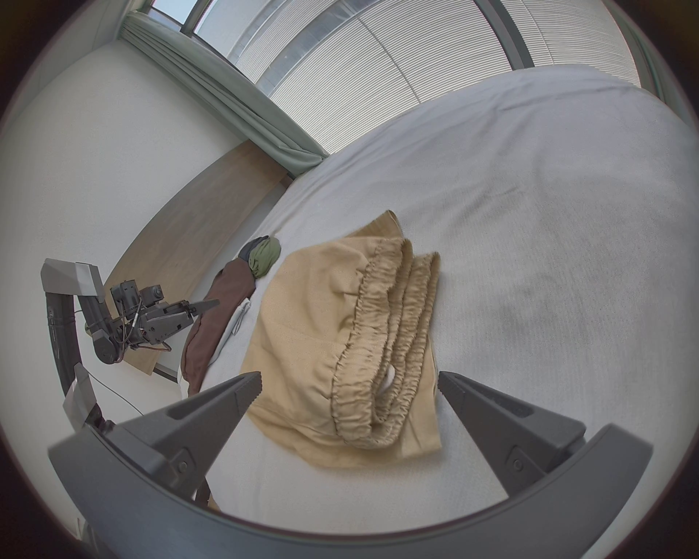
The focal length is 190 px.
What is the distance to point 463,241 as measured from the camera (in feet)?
0.499

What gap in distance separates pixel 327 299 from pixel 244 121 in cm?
140.3

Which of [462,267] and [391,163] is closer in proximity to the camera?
[462,267]

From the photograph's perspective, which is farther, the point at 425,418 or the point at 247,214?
the point at 247,214

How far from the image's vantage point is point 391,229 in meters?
0.214

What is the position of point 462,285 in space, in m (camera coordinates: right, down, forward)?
(0.088, 0.004, 0.132)

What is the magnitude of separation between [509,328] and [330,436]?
0.133m

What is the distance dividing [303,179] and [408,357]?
1.176m

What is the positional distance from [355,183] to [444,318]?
39.2cm

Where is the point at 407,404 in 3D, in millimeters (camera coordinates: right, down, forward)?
(38, 79, 104)

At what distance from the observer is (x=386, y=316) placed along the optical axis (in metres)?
0.138

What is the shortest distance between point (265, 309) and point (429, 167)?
318 mm

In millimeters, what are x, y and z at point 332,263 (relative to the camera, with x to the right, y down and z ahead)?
(-18, -19, 212)

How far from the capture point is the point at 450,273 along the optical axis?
0.145 meters

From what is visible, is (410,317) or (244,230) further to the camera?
(244,230)

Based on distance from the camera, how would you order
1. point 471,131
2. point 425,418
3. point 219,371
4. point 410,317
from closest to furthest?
point 425,418
point 410,317
point 471,131
point 219,371

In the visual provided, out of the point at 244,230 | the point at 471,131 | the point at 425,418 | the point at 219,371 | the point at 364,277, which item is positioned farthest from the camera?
the point at 244,230

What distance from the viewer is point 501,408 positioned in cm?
4.5

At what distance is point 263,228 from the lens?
83.5cm

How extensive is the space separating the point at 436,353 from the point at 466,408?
0.057 meters

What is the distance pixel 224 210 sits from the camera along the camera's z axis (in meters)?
0.917

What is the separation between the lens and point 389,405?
106 millimetres

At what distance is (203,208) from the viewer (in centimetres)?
82.7
